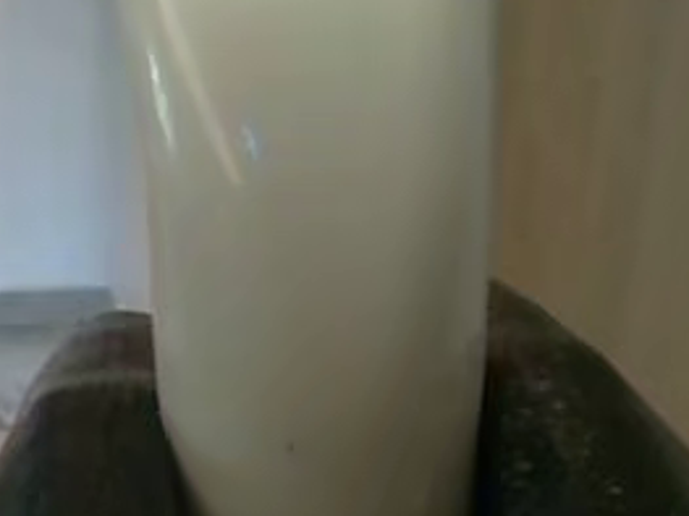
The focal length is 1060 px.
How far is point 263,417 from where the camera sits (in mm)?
61

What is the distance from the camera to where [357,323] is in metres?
0.059

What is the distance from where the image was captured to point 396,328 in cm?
6.0

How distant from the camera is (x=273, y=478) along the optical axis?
0.062 metres

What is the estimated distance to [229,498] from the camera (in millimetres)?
63

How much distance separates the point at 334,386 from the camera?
0.197ft

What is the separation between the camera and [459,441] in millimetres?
64

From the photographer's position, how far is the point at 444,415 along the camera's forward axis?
6.3 centimetres

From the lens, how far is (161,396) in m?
0.066
